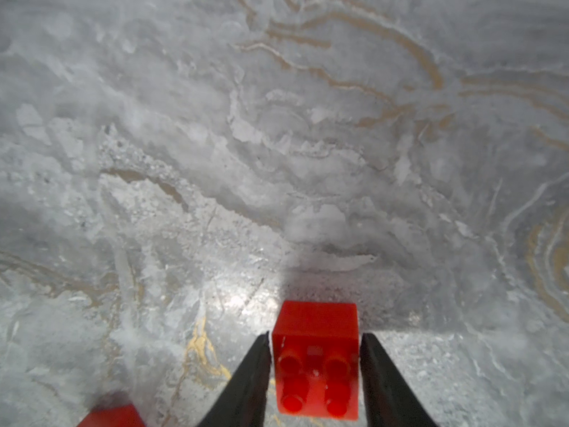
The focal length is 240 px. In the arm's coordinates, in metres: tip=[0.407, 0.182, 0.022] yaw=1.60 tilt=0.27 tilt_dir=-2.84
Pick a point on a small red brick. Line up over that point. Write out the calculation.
Small red brick: at (315, 359)
Where the gripper would land: (319, 349)
Error right in the image: about -0.001 m
Error up in the image: about 0.005 m, ignoring height (the point only appears below the landing spot because of the viewpoint)
Image right, in the arm's axes = (cos(yaw), sin(yaw)) = (cos(1.60), sin(1.60)) = (-0.029, 1.000)
Image up, in the arm's axes = (-sin(yaw), cos(yaw)) = (-1.000, -0.029)
Move = error right * image right + error up * image up = -0.001 * (-0.029, 1.000) + 0.005 * (-1.000, -0.029) = (-0.005, -0.001) m
Target = tip + move = (0.407, 0.182) + (-0.005, -0.001) = (0.402, 0.181) m
Length of the move = sqrt((-0.005)^2 + (-0.001)^2) = 0.005 m
Lined up before the move (within 0.02 m)? 0.005 < 0.02, so yes
